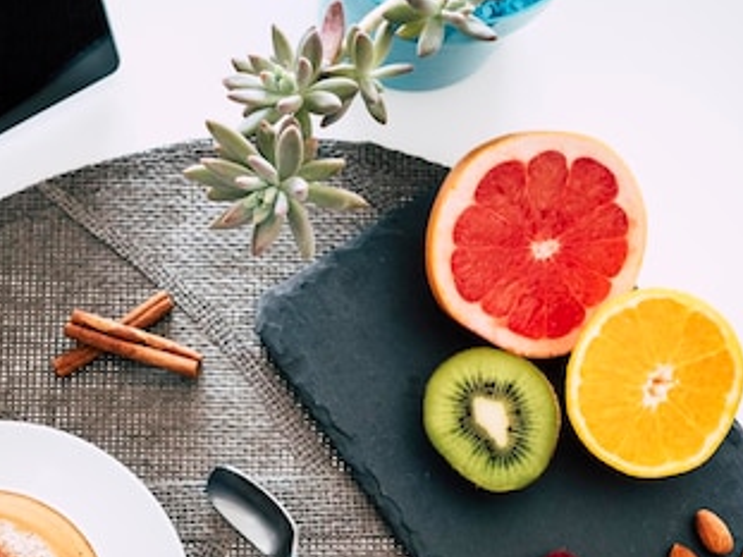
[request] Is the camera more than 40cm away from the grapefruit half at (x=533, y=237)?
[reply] Yes
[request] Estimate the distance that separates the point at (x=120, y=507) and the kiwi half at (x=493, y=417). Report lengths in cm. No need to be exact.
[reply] Approximately 15cm.
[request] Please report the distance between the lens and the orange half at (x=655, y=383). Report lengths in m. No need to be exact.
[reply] Somewhere near 0.76m.
